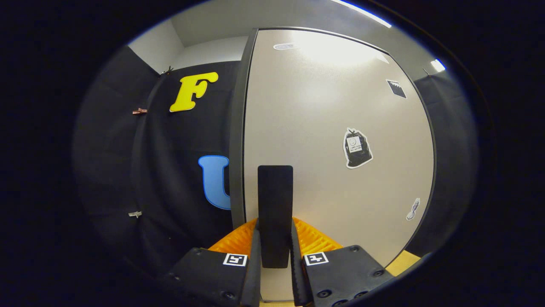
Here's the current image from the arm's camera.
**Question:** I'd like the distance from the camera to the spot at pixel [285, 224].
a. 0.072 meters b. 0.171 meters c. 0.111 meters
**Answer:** c

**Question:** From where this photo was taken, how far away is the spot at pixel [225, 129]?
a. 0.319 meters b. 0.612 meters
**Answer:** b

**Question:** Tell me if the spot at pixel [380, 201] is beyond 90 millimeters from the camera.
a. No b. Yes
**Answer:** b

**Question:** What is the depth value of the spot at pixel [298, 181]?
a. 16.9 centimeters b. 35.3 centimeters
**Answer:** a

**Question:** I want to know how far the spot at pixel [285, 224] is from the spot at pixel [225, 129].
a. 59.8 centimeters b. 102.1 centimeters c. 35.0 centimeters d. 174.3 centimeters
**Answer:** a

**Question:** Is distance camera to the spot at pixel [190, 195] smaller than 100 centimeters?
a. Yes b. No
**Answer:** a

